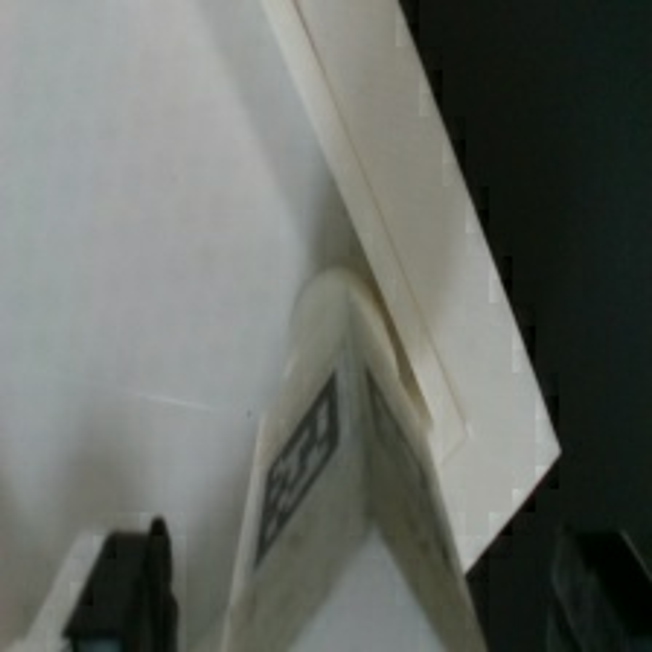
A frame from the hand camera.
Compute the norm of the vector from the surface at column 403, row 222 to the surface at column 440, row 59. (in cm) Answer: ~4.0 cm
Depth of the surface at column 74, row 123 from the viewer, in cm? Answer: ~13.6 cm
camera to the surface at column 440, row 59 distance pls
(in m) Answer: ~0.141 m
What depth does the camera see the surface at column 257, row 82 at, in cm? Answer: ~13.7 cm
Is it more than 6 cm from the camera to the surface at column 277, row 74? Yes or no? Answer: yes
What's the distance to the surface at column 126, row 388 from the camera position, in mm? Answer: ~148 mm
